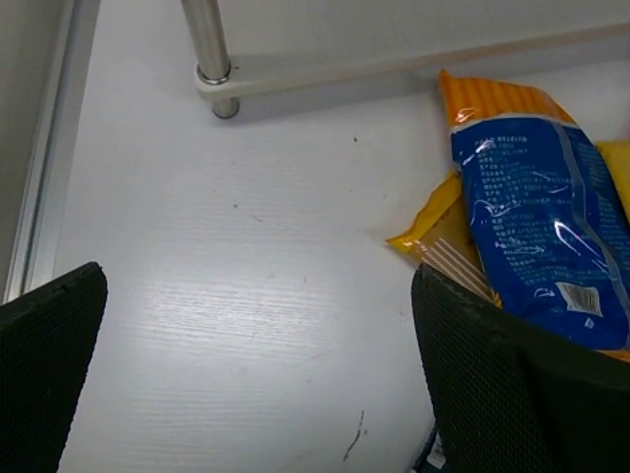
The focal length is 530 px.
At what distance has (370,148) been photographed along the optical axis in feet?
1.60

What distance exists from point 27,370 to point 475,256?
1.269ft

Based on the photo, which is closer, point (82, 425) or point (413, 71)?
point (82, 425)

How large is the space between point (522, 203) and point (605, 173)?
0.309 ft

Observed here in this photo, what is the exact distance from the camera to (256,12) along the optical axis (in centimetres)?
43.8

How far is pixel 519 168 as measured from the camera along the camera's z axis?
0.43 metres

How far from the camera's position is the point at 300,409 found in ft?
1.41

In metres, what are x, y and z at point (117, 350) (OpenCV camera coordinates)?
(-0.165, 0.095, 0.432)

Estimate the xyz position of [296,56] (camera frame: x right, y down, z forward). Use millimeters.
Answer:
(-15, -149, 429)

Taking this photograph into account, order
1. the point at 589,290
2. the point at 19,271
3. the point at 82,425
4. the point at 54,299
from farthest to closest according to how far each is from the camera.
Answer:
the point at 19,271 > the point at 82,425 > the point at 589,290 > the point at 54,299

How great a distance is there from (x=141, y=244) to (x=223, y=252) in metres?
0.07

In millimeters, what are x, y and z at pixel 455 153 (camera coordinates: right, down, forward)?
(117, -70, 447)

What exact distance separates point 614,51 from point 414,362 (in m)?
0.36

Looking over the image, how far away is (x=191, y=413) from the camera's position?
0.42 meters

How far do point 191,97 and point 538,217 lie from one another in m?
0.32

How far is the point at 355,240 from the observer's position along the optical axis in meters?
0.47

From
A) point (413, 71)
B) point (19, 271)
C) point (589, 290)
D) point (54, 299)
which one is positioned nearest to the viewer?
point (54, 299)

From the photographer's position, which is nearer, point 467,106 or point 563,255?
point 563,255

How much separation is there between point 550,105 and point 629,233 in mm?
124

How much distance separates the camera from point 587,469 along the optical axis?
0.216 ft

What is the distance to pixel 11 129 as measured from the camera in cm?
47.1

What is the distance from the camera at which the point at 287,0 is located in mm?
443

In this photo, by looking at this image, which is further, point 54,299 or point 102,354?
point 102,354
